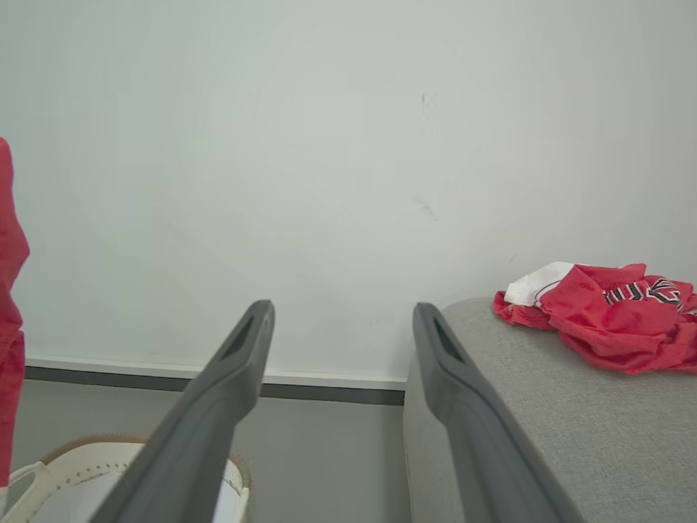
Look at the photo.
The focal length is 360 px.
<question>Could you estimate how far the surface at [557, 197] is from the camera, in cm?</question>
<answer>57.4 centimeters</answer>
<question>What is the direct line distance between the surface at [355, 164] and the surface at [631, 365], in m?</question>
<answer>0.442 meters</answer>
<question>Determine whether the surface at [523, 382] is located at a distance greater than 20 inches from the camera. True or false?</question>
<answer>False</answer>
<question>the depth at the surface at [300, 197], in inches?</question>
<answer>23.6 inches</answer>
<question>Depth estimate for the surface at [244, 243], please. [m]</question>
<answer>0.636 meters</answer>
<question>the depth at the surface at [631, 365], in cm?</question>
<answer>29.4 centimeters</answer>
